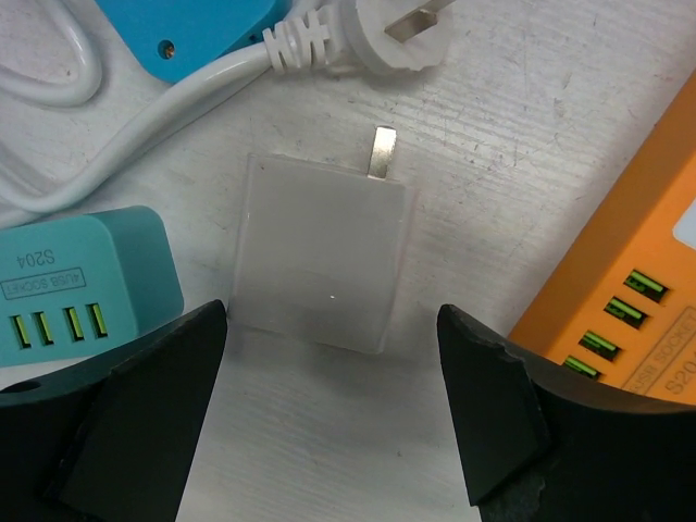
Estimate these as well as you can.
the orange power strip depth from viewpoint: 125 millimetres
required jaw opening for the white charger block: 52 millimetres
the blue adapter at column 90, row 282 distance from viewpoint: 143 millimetres
the white charger block distance to camera: 134 millimetres
